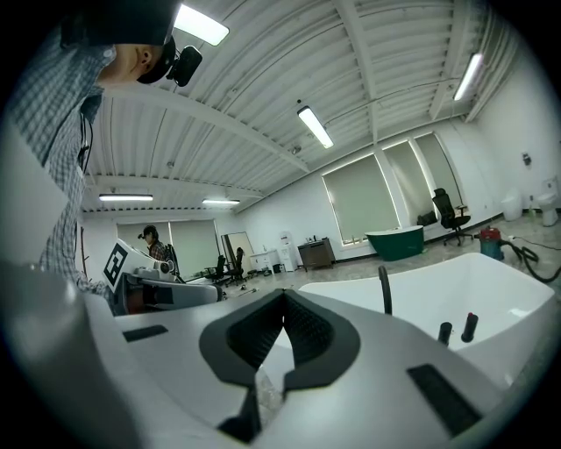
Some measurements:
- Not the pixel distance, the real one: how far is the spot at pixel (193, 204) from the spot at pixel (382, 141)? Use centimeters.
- Just about 623.9 centimeters.
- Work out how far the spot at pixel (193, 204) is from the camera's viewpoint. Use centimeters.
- Somewhere near 405.8 centimeters.
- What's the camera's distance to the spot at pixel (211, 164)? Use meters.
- I'd say 2.525 meters.
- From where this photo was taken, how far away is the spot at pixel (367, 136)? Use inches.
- 107.5 inches.
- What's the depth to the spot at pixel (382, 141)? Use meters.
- Approximately 2.764 meters.
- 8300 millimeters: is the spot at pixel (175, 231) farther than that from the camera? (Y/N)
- N.
